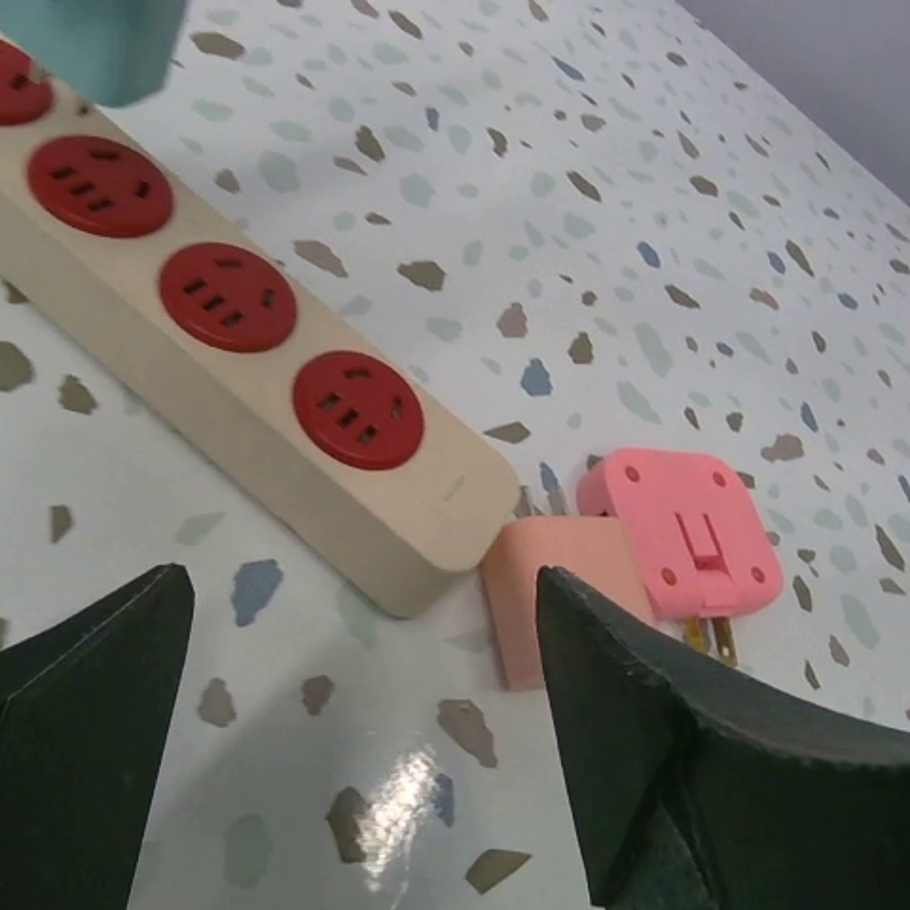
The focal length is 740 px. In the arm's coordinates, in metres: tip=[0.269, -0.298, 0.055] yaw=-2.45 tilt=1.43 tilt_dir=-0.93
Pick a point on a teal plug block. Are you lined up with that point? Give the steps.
Teal plug block: at (110, 48)
Where the gripper would land if lowered straight down: (299, 655)
Error right in the image ≈ -0.070 m
Error up in the image ≈ 0.096 m
Image right, in the arm's axes = (cos(yaw), sin(yaw)) = (cos(-2.45), sin(-2.45)) = (-0.770, -0.638)
Image up, in the arm's axes = (-sin(yaw), cos(yaw)) = (0.638, -0.770)
Move = error right × image right + error up × image up = -0.070 × (-0.770, -0.638) + 0.096 × (0.638, -0.770) = (0.115, -0.029) m
New position = tip + move = (0.269, -0.298) + (0.115, -0.029) = (0.384, -0.327) m
Distance to move = √(0.115² + (-0.029)²) = 0.119 m
Lined up (within 0.02 m)? 0.119 ≥ 0.02, so no
